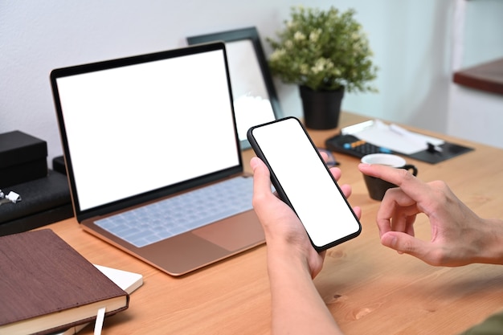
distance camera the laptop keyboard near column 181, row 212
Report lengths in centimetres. 120.0 cm.
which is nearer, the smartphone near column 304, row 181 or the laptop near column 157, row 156 The smartphone.
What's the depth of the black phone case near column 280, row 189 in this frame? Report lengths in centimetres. 101.3 cm.
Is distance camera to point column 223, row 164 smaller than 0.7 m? No.
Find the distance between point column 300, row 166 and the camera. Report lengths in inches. 41.1 in.
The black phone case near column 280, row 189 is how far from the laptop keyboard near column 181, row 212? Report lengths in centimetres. 22.4 cm.
